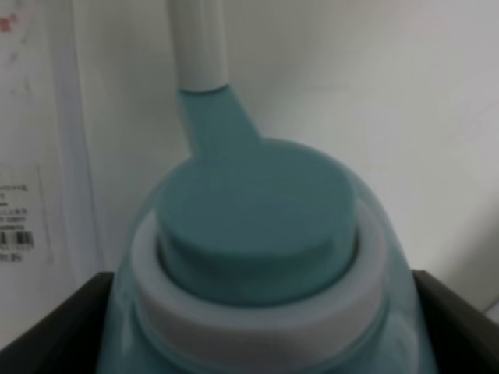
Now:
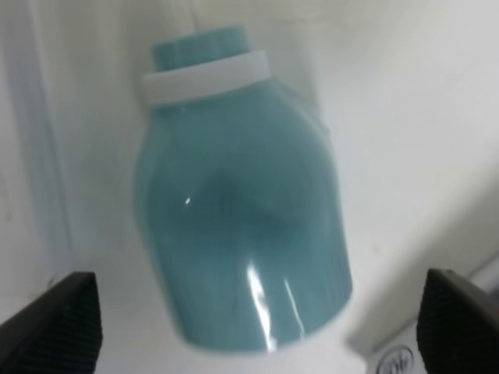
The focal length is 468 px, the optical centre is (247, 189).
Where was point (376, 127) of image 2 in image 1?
[382, 179]
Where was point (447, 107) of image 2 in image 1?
[446, 161]
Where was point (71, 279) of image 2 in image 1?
on the gripper
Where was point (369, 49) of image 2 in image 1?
[373, 111]
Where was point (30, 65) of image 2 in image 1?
[75, 128]
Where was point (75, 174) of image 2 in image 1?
[110, 223]
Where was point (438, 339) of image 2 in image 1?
on the gripper
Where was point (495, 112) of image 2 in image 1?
[491, 166]
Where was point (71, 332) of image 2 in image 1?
on the gripper
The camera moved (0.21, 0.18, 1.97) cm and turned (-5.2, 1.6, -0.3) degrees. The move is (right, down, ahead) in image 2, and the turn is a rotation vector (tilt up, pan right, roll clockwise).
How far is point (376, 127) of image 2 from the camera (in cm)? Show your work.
In image 1: (382, 179)
Lens distortion: small
Without the rotation = (382, 179) rotated by (5.2, -1.6, 0.3) degrees = (369, 137)
Parallax in y = 137 − 127 = 10 px
Pixels from centre = 137 − 189 = -52 px
Depth = (focal length × move down − pixels from centre × move ahead) ÷ parallax = (468 × 0.18 − (-52) × 1.97) ÷ 10 = (84.24 − (-102.44)) ÷ 10 = 186.68 ÷ 10 = 18.7 cm
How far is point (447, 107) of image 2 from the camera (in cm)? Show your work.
In image 1: (446, 161)
Lens distortion: small
Without the rotation = (446, 161) rotated by (5.2, -1.6, 0.3) degrees = (433, 120)
Parallax in x = 433 − 447 = -14 px
Pixels from centre = 433 − 247 = 186 px
Depth = (focal length × move right − pixels from centre × move ahead) ÷ parallax = (468 × 0.21 − 186 × 1.97) ÷ (-14) = (98.28 − 366.42) ÷ (-14) = -268.14 ÷ (-14) = 19.2 cm
